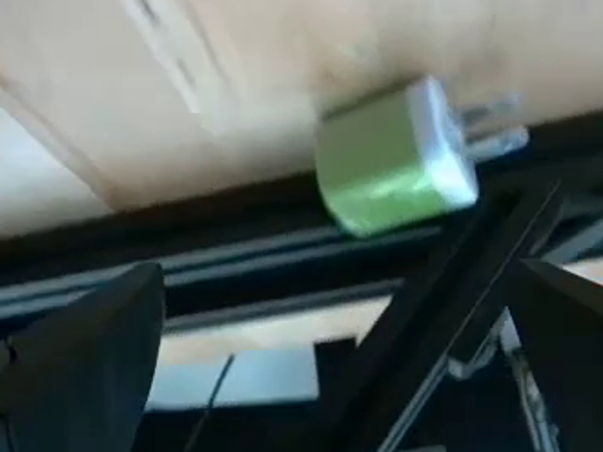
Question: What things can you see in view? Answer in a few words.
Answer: A green plug adapter, a light wooden surface, black metal bars, a thin dark cable and dark gripper fingers.

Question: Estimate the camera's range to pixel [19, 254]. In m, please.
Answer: Around 0.206 m

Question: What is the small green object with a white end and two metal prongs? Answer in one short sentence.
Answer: It is a plug-in power adapter, like a USB wall charger.

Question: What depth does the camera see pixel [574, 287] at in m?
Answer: Around 0.093 m

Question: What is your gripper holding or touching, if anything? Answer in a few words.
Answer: It isn't holding anything.

